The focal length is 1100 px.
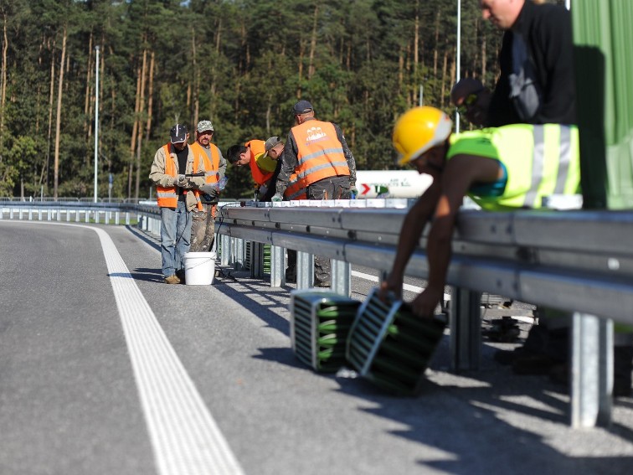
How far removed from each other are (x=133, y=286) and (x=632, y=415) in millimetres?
7531

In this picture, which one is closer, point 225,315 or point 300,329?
point 300,329

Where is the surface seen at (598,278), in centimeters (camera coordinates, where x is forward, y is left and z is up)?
(432, -110, -16)

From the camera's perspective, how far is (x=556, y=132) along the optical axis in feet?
19.4

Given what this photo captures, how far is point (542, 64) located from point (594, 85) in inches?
38.7

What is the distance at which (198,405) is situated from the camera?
517cm

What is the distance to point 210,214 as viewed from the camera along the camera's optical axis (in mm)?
14172

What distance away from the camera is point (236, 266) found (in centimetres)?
1481

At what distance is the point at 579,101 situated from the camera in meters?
5.46

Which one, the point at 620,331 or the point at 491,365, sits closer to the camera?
the point at 620,331

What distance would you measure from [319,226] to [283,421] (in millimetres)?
4487

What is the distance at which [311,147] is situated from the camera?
41.3 feet

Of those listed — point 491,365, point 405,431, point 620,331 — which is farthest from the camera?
point 491,365

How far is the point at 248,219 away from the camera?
12.9m

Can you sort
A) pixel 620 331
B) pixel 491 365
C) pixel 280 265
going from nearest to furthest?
pixel 620 331 < pixel 491 365 < pixel 280 265

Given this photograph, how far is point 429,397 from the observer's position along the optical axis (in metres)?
5.47

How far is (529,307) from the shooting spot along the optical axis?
32.9ft

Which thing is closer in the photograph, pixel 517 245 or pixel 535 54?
pixel 517 245

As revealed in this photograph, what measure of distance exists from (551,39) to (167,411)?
3080 mm

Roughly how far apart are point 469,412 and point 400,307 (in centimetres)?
62

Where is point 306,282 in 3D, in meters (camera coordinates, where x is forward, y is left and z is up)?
(9.92, 0.09, -0.41)

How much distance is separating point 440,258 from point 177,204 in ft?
27.2

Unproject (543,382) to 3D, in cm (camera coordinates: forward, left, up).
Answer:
(601, -124, -79)
